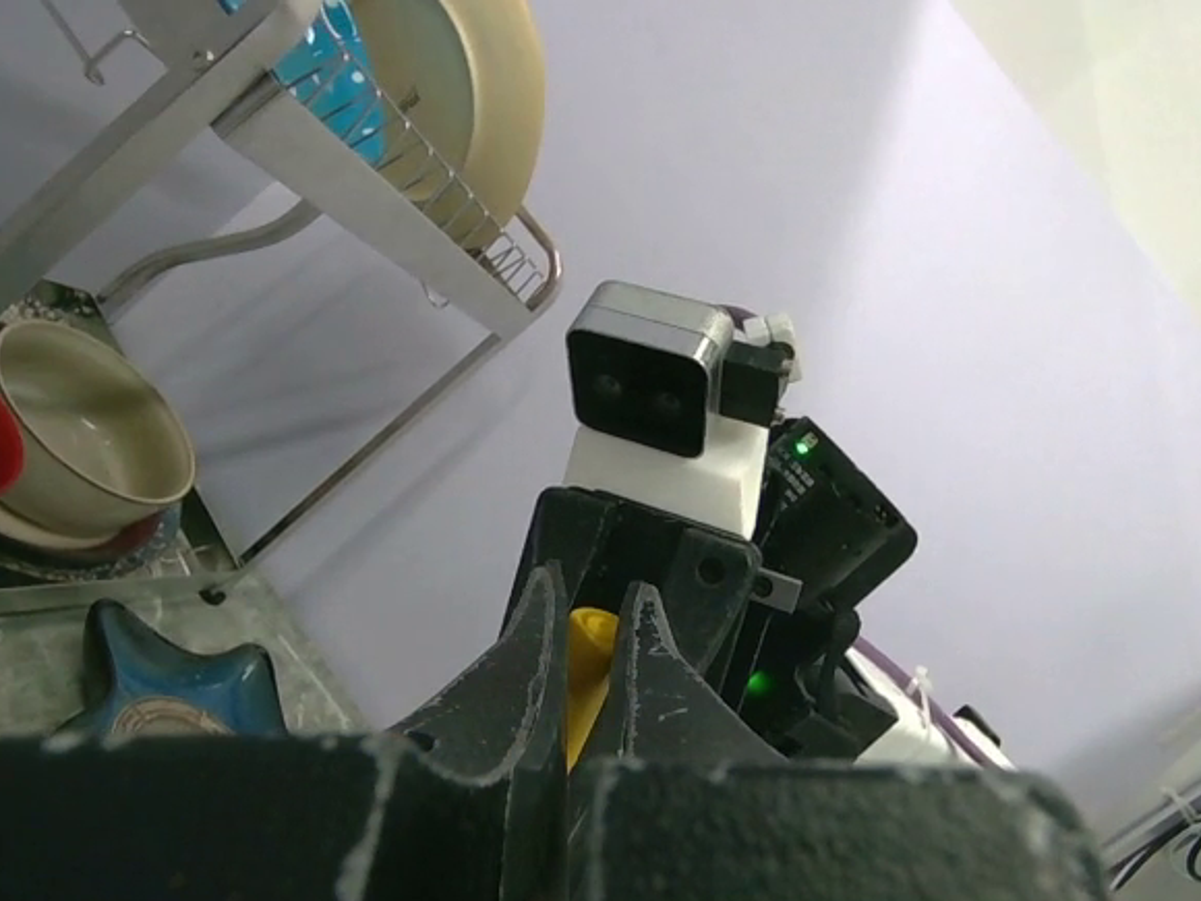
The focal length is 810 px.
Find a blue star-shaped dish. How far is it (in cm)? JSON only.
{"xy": [143, 684], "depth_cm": 53.1}
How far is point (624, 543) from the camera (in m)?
0.226
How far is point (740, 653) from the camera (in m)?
0.233
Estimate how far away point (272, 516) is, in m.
0.837
